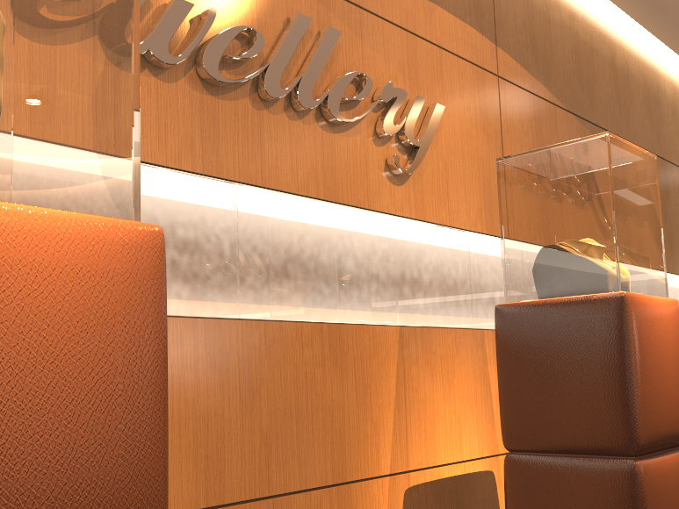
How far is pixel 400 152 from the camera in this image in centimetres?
292

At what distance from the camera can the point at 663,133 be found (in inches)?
201

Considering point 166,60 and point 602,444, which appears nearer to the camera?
point 166,60

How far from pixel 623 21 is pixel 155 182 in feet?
12.2

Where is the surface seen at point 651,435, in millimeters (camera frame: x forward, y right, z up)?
(2294, 925, -538)

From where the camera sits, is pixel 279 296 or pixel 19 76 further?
pixel 279 296

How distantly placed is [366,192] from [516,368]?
0.79m

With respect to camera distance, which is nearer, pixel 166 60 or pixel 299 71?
pixel 166 60

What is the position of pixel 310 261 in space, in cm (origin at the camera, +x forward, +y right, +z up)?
(249, -9, -2)

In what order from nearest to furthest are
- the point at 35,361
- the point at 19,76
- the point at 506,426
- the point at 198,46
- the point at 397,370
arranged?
1. the point at 35,361
2. the point at 19,76
3. the point at 198,46
4. the point at 506,426
5. the point at 397,370

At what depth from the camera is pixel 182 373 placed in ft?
6.76

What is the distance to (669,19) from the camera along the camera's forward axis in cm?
468

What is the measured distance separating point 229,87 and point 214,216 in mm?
400

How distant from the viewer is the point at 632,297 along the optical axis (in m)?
2.33

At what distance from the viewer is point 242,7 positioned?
7.91 ft

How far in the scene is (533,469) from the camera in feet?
8.02

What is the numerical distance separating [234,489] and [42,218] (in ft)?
4.49

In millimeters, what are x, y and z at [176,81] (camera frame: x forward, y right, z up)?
(2179, -453, 480)

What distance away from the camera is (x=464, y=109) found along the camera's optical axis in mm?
3299

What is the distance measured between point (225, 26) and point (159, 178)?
1.82ft

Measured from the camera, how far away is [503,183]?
266cm

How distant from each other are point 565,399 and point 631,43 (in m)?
3.22

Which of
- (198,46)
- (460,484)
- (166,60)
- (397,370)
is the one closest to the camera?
(166,60)
